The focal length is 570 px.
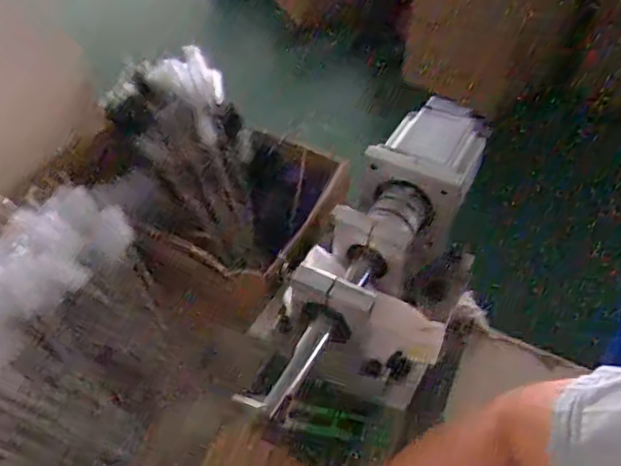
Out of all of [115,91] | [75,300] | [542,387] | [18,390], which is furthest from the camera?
[115,91]

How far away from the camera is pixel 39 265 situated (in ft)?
1.565

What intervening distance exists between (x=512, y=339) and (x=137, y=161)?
17.90 inches

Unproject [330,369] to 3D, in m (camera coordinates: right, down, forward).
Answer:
(0.016, 0.110, 0.458)

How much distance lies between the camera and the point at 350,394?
46.1 cm

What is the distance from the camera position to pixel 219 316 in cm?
51.2

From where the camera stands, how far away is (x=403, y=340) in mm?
462

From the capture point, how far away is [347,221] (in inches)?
17.58

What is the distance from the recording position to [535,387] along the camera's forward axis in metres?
0.381

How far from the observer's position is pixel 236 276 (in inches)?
20.44

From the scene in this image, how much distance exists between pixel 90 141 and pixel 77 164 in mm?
31

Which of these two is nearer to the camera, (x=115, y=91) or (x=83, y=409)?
(x=83, y=409)

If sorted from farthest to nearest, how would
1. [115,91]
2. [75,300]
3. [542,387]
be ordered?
1. [115,91]
2. [75,300]
3. [542,387]

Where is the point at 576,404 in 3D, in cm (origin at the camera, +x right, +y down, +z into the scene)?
(15.2, 9.8, 32.6)

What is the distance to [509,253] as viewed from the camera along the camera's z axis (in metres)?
0.480

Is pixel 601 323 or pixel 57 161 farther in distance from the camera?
pixel 57 161

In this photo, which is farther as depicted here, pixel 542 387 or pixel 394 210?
pixel 394 210

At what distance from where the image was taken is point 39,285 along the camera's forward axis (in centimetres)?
47.3

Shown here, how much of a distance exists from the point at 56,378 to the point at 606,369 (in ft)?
1.311

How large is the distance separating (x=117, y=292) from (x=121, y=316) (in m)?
0.023

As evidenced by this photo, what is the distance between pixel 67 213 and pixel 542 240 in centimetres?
42.3

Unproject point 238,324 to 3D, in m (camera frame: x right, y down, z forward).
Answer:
(-0.064, 0.082, 0.507)

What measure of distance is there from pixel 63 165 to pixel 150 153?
0.100 metres
